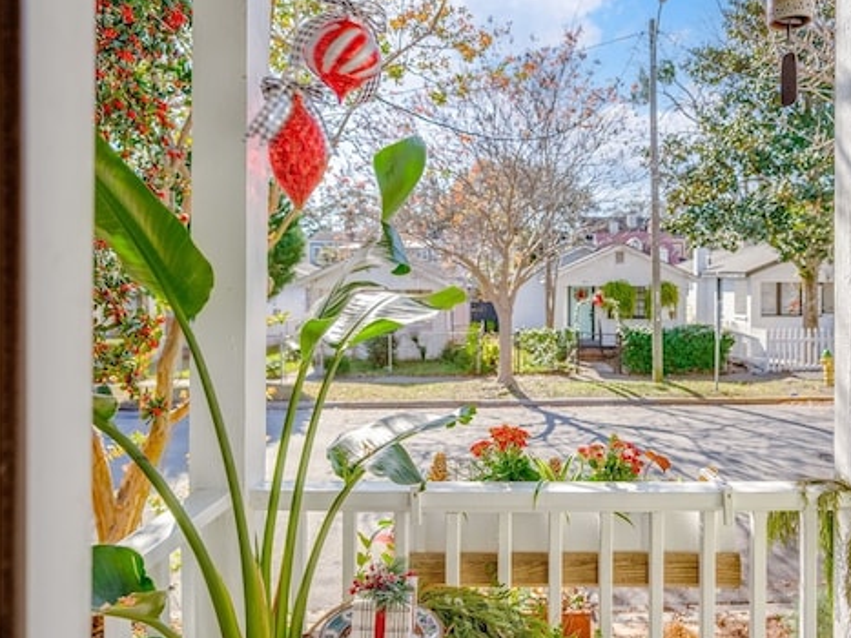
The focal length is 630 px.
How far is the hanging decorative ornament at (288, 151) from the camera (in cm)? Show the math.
Edge pixels: (262, 82), (319, 185)
Physical span ≈ 24.9 cm
Apparent span = √((319 − 262)² + (185 − 82)²) = 118 px
Depth = focal length × physical span ÷ apparent span = 630 × 24.9 ÷ 118 = 132.9 cm
